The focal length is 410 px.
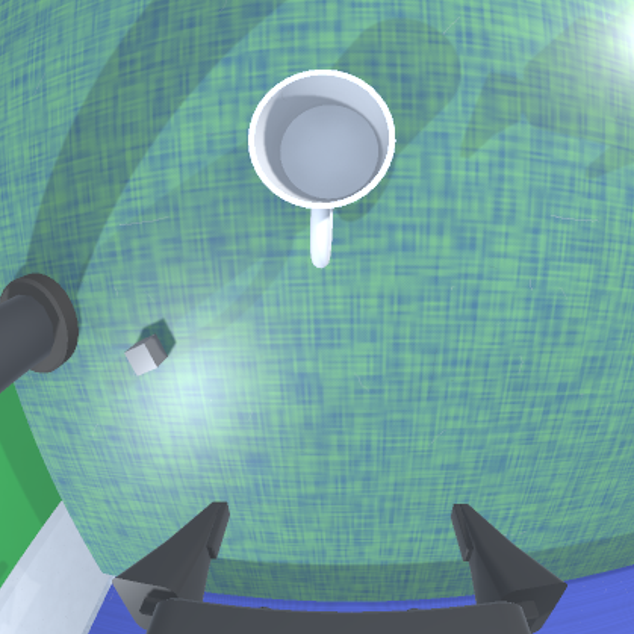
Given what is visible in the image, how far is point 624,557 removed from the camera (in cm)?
37.2

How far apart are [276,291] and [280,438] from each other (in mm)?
128

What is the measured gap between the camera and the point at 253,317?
1.004 feet

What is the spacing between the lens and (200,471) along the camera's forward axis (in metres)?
0.36

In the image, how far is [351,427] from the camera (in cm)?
33.0

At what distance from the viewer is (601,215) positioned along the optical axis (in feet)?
0.84

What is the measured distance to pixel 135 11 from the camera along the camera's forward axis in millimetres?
236

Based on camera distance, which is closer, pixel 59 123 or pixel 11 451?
pixel 59 123

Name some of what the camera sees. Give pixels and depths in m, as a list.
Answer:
- block (146, 354): 0.299 m
- mug (321, 146): 0.260 m

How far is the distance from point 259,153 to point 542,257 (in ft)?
0.70

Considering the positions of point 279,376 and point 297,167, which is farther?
point 279,376

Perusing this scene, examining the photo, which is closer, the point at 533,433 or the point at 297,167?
the point at 297,167

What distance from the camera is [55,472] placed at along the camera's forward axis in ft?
1.26

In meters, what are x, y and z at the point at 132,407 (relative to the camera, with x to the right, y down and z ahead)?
(-0.169, 0.079, 0.342)

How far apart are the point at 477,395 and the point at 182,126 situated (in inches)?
12.12

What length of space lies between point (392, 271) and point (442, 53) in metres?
0.16

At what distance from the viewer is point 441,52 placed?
0.23 metres

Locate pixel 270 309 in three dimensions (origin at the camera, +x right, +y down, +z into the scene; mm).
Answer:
(-35, -6, 303)
